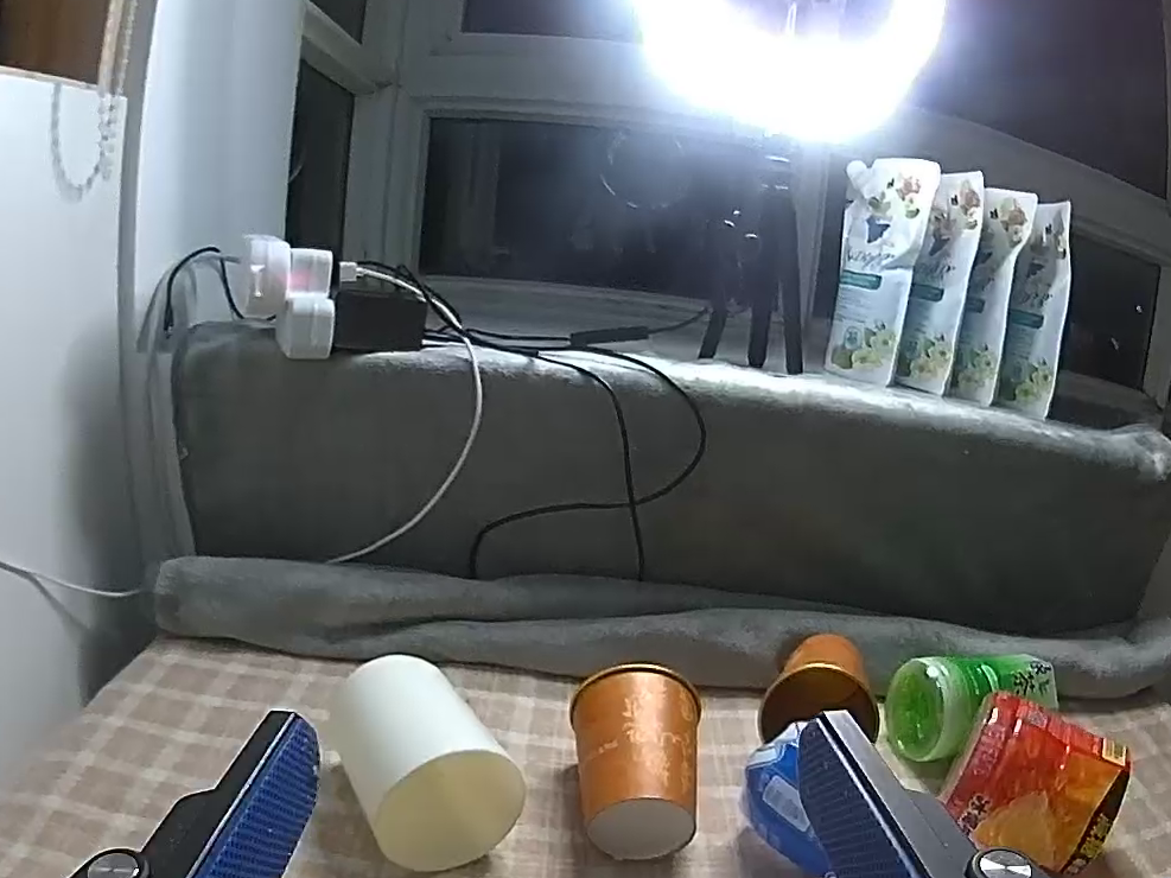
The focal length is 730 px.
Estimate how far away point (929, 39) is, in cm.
44.8
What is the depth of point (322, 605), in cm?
46.8
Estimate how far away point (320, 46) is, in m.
0.738
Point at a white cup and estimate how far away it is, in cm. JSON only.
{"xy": [438, 787], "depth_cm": 29.6}
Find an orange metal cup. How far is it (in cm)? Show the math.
Location: (635, 718)
Opposite edges: (578, 761), (695, 761)
Apparent size = 695 − 578 = 117 px
Actual size ≈ 5.7 cm
Depth = focal length × actual size ÷ apparent size = 730 × 5.7 ÷ 117 = 35.6 cm
